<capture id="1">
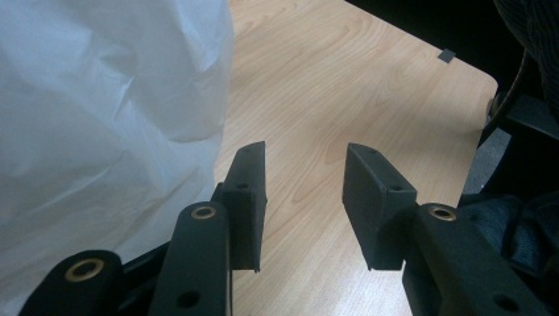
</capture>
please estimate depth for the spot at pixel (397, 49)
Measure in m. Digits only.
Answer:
0.460
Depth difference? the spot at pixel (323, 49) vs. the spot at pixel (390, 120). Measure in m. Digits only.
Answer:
0.072
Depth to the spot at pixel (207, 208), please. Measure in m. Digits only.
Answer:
0.073
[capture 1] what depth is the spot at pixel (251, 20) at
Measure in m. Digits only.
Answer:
0.428
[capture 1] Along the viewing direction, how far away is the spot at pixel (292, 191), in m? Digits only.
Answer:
0.256
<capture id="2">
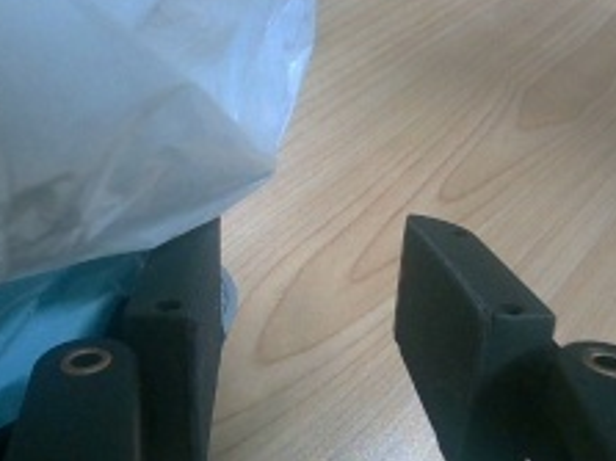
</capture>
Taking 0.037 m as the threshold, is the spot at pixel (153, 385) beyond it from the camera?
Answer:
Yes.
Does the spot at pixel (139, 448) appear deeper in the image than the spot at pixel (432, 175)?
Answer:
No.
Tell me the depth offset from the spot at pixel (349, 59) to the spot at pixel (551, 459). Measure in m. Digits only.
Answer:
-0.165
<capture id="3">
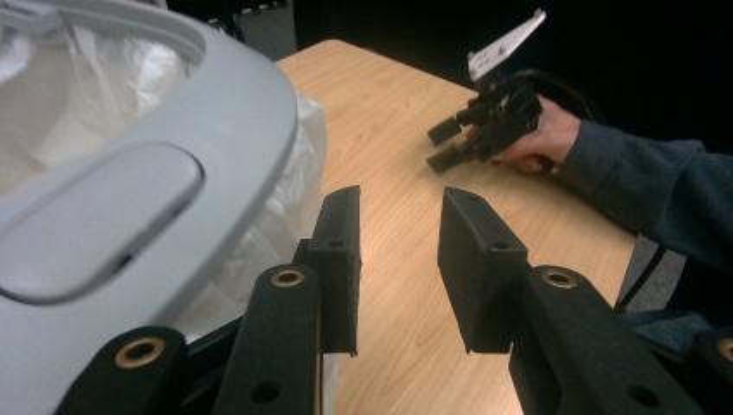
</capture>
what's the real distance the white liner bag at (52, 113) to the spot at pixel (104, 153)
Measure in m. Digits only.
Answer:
0.150
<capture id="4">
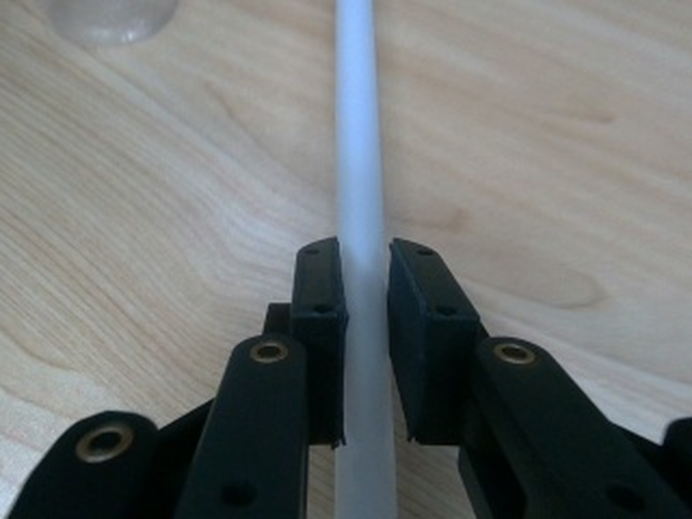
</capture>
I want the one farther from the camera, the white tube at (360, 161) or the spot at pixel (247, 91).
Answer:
spot at pixel (247, 91)
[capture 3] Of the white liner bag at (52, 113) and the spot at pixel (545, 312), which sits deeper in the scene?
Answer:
white liner bag at (52, 113)
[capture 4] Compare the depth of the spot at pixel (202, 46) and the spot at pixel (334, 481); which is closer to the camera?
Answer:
spot at pixel (334, 481)
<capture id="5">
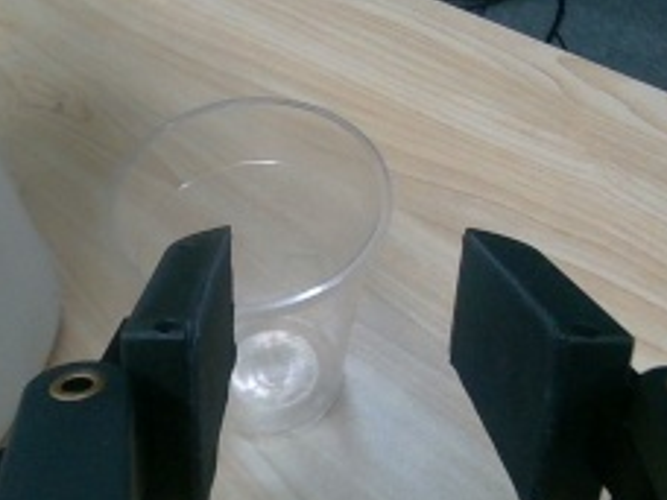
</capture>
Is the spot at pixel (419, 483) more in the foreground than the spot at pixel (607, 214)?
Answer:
Yes.
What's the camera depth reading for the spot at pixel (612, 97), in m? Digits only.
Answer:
0.319
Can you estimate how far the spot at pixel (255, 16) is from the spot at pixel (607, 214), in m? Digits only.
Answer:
0.221
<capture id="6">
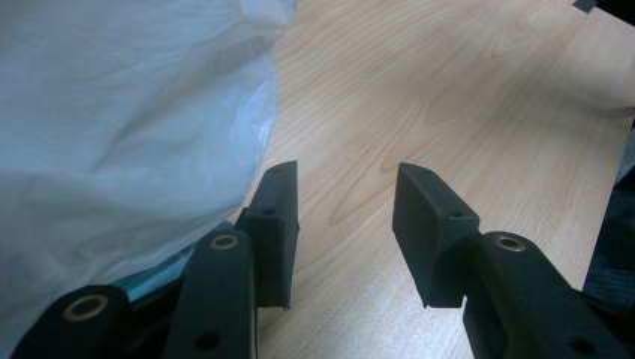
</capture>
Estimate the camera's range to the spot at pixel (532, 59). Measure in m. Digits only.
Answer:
0.304
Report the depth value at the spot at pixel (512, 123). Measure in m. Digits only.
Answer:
0.247
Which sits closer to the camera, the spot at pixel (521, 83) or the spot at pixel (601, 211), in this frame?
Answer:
spot at pixel (601, 211)
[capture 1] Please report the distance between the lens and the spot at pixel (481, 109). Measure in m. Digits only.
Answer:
0.399
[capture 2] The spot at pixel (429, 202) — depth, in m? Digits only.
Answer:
0.207
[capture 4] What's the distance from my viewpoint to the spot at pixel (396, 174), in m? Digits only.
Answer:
0.147
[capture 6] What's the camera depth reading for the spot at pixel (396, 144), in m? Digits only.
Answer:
0.212
